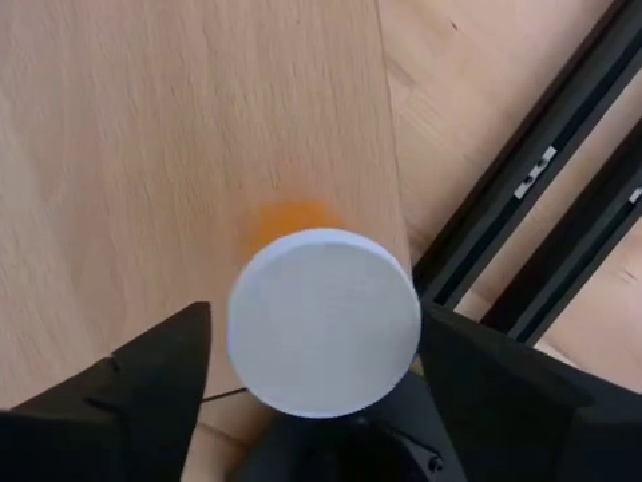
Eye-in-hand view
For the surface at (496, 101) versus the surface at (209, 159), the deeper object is the surface at (496, 101).
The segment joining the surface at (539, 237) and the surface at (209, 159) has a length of 0.18 m.
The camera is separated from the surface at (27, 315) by 0.14 m.
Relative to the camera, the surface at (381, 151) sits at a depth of 0.16 m.
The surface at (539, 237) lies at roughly 0.24 m from the camera.
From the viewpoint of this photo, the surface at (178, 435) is 0.08 m away.
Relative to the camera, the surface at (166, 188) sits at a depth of 0.14 m.
